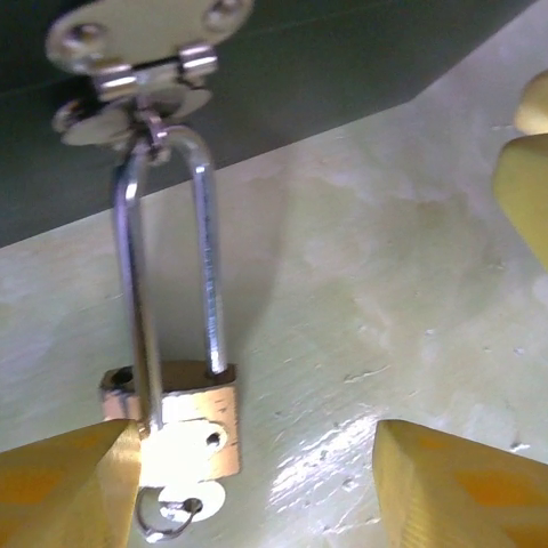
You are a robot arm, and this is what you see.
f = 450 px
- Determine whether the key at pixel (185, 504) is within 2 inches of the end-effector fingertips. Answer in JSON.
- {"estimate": true}
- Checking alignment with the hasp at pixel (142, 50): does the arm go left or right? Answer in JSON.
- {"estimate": "left"}
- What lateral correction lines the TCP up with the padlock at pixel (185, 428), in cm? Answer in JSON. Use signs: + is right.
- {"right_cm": -1.6}
